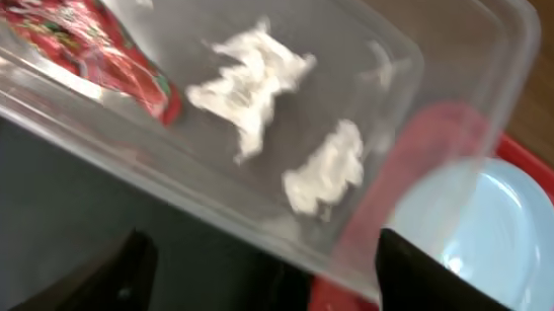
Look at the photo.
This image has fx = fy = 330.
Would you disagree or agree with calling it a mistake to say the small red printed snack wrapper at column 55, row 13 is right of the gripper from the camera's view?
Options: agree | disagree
agree
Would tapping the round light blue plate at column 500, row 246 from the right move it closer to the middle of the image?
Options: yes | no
yes
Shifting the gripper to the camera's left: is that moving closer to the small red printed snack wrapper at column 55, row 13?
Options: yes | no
yes
